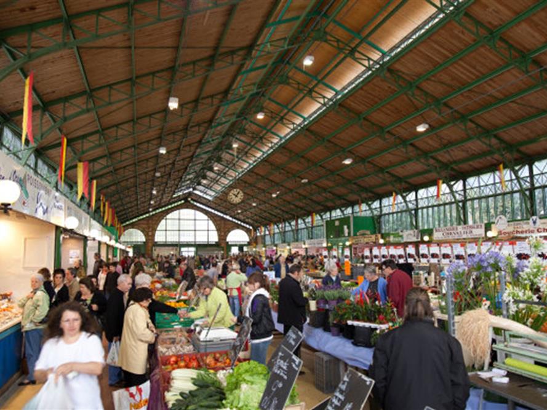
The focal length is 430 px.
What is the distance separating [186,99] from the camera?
11784 mm

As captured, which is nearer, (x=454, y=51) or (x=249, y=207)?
(x=454, y=51)

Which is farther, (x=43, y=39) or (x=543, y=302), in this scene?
(x=43, y=39)

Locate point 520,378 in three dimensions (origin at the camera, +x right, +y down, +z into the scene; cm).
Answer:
(149, 105, 259)

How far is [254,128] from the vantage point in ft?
62.2

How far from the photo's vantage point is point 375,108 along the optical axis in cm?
1374

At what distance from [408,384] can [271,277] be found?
1030cm

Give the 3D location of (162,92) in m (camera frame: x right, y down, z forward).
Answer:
(-2.63, -2.66, 10.27)

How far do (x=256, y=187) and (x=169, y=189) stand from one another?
6483 millimetres

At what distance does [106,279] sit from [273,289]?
3253 millimetres

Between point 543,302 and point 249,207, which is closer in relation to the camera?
point 543,302

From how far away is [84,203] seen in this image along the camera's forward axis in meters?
16.0

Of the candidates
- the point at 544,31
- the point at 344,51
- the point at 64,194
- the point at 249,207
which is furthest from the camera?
the point at 249,207

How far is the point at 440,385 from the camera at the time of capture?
2404 mm

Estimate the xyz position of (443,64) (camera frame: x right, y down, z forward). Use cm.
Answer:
(415, -343, 1053)

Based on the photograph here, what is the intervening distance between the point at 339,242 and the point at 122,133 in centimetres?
889

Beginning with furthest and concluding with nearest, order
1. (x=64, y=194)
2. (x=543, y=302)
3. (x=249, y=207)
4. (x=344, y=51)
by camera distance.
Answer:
(x=249, y=207) > (x=64, y=194) > (x=344, y=51) > (x=543, y=302)

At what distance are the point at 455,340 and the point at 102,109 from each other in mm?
9429

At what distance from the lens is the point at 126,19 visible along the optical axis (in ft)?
20.9

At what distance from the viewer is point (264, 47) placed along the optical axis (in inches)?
402

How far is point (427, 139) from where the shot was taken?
50.1 ft

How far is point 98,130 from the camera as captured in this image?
11362 millimetres

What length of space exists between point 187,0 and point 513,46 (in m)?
7.17
